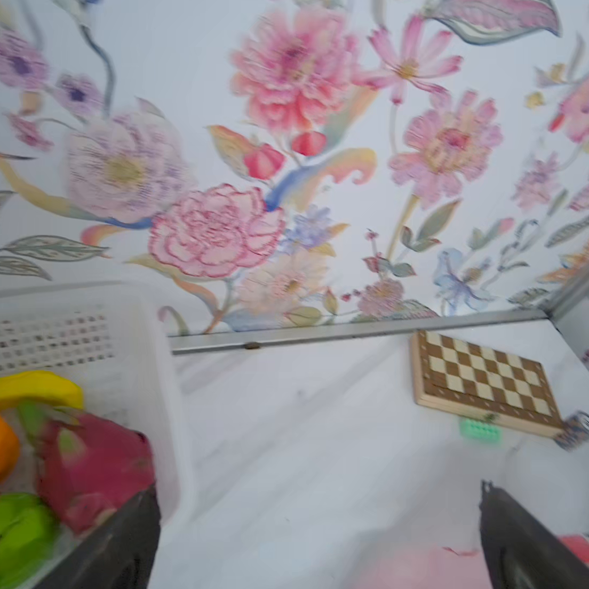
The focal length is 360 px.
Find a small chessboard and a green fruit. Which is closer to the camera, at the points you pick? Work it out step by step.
Small chessboard: pixel (473, 381), depth ≈ 56.9 cm
Green fruit: pixel (4, 541), depth ≈ 27.6 cm
Depths: 27.6 < 56.9
Closer to the camera: green fruit
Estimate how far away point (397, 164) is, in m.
0.444
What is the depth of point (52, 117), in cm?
30.1
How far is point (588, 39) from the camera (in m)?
0.394
